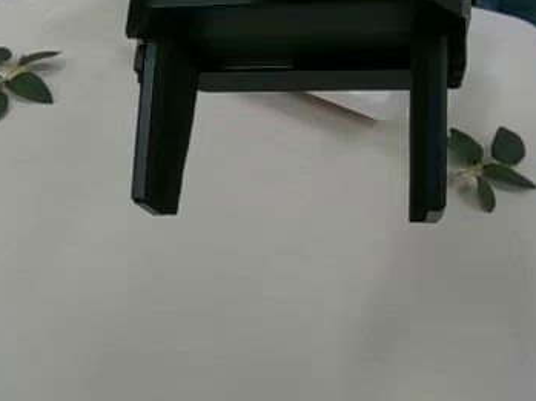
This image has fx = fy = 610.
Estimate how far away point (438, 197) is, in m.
0.191
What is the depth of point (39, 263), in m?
0.458
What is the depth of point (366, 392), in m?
0.413
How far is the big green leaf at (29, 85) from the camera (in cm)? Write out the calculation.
Real span ~ 4.7 cm
Opposite edges: (9, 79), (51, 93)
Span in pixels = sqrt((51 - 9)**2 + (93 - 79)**2) = 44 px
Depth = focal length * real span / span in pixels = 610 * 4.7 / 44 = 65.2 cm
